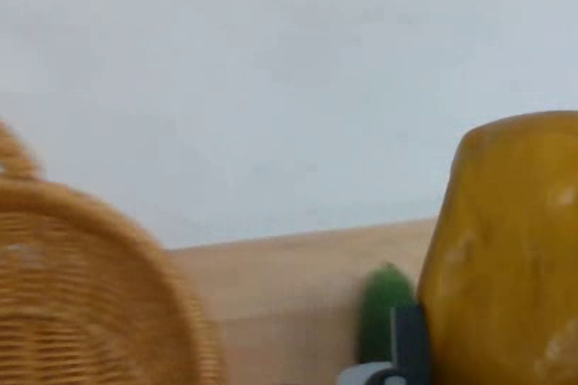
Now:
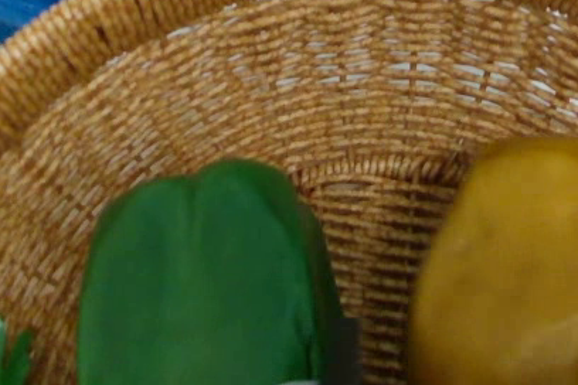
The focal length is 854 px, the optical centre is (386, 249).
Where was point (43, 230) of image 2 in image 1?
out of view
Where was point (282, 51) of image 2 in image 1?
out of view
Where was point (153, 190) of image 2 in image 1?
out of view
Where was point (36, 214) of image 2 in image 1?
out of view
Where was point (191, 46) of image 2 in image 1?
out of view
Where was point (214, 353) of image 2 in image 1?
out of view
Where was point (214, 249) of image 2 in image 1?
out of view
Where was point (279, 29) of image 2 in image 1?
out of view
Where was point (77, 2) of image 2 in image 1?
out of view
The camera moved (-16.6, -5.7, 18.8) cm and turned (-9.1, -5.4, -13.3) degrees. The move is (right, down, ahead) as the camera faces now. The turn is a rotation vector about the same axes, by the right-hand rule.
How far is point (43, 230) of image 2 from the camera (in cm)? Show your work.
Same point in image 1: out of view, so can't triangulate
Depth ≈ 25.5 cm
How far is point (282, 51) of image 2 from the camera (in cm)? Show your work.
Same point in image 1: out of view, so can't triangulate
Depth ≈ 26.1 cm
